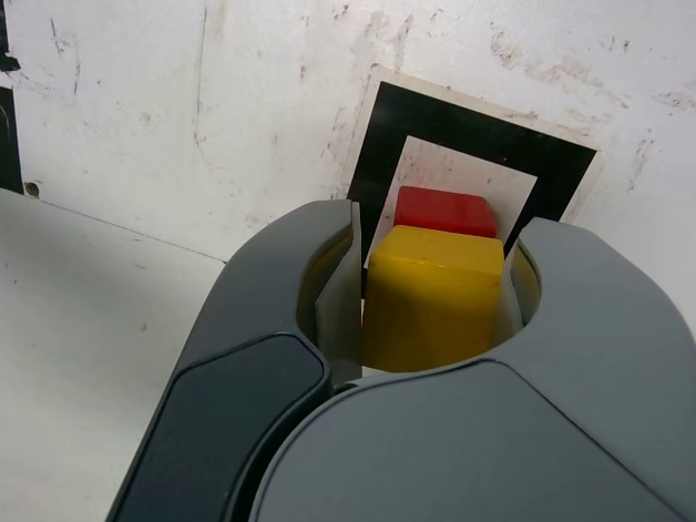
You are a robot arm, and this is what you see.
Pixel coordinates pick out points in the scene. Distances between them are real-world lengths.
- measured distance the spot at pixel <160, 61> to the spot at pixel <133, 115>: 30 millimeters.
- the spot at pixel <39, 365> camera depth: 296 millimeters.
- the spot at pixel <20, 126> depth estimate: 218 millimeters.
